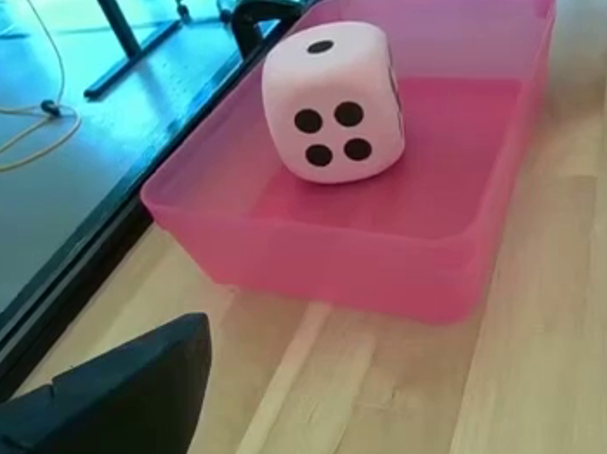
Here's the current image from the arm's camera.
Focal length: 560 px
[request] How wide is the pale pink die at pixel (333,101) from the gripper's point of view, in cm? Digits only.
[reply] 7.9
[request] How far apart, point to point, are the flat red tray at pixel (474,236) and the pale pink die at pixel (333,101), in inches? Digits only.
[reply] 5.4
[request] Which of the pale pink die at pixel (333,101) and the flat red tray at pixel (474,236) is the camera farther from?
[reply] pale pink die
